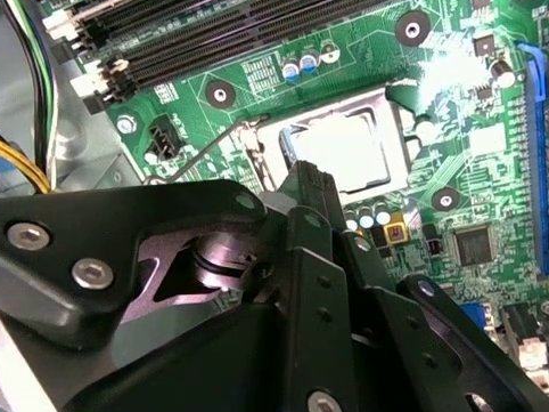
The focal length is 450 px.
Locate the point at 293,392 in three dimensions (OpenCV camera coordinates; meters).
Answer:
(0.003, 0.026, 0.063)

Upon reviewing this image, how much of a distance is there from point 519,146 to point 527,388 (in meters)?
0.12

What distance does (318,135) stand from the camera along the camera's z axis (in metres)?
0.18

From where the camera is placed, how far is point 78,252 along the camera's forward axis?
75 mm

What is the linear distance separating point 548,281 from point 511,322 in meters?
0.03

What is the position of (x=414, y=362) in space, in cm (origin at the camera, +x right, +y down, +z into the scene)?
(2.5, 2.8, 8.0)

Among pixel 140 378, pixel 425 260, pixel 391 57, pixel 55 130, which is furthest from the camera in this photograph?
pixel 425 260

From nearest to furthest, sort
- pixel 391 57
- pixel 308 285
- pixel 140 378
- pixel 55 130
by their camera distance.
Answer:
1. pixel 140 378
2. pixel 308 285
3. pixel 391 57
4. pixel 55 130

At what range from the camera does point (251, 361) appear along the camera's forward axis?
74mm

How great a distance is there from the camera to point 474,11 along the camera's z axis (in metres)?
0.15

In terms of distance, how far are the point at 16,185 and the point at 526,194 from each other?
24.2cm

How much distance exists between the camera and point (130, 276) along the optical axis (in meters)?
0.08

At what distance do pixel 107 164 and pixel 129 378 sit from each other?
0.512 ft

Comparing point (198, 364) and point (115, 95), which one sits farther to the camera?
point (115, 95)

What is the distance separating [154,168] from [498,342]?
0.20m

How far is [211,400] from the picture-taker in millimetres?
64

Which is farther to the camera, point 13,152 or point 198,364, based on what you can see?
point 13,152

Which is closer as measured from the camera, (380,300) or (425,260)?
(380,300)

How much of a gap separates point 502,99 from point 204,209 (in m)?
0.13

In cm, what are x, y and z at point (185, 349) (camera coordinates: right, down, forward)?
(-1.4, 2.3, 7.1)

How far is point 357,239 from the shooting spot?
5.05 inches

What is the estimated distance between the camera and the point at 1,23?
18.4 cm

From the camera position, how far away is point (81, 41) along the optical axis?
15.8 cm
